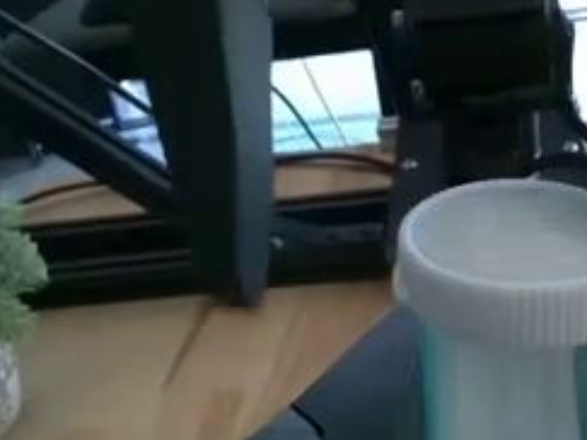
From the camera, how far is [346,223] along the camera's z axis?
0.494 meters

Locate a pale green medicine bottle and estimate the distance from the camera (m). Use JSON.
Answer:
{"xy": [513, 397], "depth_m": 0.082}

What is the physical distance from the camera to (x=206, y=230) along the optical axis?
0.354ft

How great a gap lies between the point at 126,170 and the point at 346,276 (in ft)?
0.436

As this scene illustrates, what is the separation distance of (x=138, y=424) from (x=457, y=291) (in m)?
0.333

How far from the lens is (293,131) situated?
0.670 metres

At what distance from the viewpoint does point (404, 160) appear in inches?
18.85

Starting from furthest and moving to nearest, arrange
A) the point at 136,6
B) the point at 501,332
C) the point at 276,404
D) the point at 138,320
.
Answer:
the point at 138,320
the point at 276,404
the point at 136,6
the point at 501,332

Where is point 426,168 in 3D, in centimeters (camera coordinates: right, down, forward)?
(7.8, -3.0, 44.7)

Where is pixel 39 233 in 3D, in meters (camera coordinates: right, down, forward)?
(-0.161, 0.008, 0.549)

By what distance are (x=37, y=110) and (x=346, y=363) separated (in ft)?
1.248

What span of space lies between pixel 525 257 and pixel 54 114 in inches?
15.23

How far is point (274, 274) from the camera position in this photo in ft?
1.521

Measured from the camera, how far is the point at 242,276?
0.110 m

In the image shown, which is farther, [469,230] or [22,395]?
[22,395]

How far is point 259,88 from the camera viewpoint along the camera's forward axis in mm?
111

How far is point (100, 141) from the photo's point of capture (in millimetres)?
440

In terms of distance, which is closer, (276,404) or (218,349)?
(276,404)
